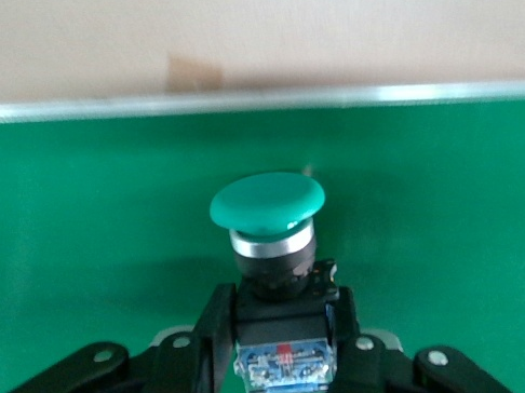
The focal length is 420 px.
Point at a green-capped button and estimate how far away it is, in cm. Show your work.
Pixel: (264, 205)
Opposite edges: (211, 214), (324, 195)
Size in the image = √((324 − 211)² + (214 − 195)²) = 115 px
Real size ≈ 4.1 cm
Distance from the camera = focal length × real size / size in the image = 420 × 4.1 / 115 = 15.0 cm
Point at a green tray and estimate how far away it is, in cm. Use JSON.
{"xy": [485, 221], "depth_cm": 17.0}
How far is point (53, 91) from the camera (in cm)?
22.5
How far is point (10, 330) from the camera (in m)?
0.188
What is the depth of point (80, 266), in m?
0.177
